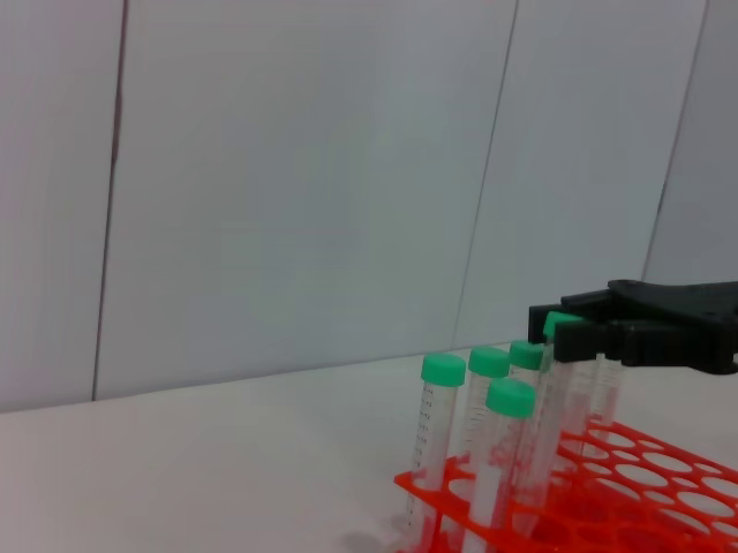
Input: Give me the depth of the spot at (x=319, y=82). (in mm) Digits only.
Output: 565
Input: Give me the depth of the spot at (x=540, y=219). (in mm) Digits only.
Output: 810
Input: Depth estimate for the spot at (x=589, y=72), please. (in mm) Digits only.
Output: 785
